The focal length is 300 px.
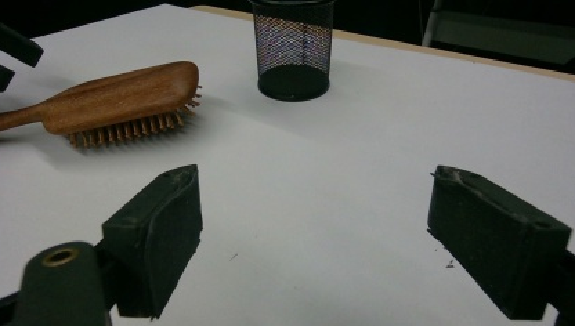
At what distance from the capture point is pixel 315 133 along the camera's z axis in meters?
0.28

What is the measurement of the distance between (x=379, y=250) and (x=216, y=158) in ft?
0.48

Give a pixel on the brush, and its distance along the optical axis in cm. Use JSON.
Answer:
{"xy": [114, 101], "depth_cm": 24.4}

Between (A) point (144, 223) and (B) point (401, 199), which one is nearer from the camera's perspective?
(A) point (144, 223)

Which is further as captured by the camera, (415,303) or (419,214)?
(419,214)

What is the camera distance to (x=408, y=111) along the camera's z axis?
30.2 centimetres

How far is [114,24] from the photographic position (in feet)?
1.74

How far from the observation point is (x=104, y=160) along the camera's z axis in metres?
0.25

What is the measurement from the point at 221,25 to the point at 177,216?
515mm

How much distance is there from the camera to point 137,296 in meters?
0.07

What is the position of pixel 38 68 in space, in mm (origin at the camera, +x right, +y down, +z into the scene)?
(-330, -125, 396)

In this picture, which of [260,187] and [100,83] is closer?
[260,187]

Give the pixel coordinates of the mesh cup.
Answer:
(293, 44)

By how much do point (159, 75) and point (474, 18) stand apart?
1552 mm

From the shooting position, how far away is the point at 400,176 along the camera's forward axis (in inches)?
9.14

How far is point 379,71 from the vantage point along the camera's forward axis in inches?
14.72

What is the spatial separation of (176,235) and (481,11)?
5.610 feet

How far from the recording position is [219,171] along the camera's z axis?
24.0cm

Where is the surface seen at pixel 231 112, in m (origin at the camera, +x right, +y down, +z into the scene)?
(-0.057, -0.051, 0.307)
